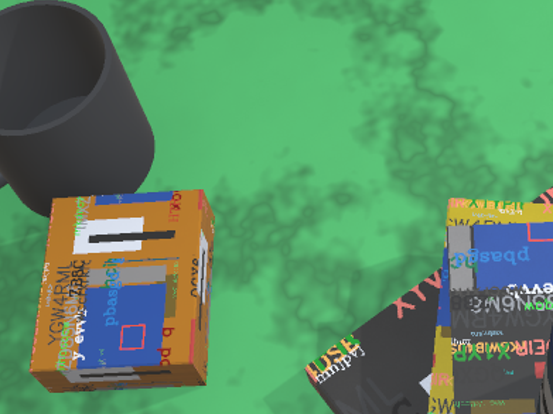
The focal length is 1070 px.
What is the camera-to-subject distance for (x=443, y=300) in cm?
44.4

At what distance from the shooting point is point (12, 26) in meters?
0.518

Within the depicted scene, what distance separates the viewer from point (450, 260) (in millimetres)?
441

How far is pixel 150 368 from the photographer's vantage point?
0.466 m

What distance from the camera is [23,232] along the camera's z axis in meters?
0.541

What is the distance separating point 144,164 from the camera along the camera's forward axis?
21.30 inches

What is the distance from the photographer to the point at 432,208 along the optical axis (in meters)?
0.512

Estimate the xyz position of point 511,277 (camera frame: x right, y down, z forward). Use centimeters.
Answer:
(9.6, 2.9, 43.3)

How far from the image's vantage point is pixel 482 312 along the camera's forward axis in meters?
0.427

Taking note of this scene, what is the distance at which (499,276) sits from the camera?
43.4 centimetres
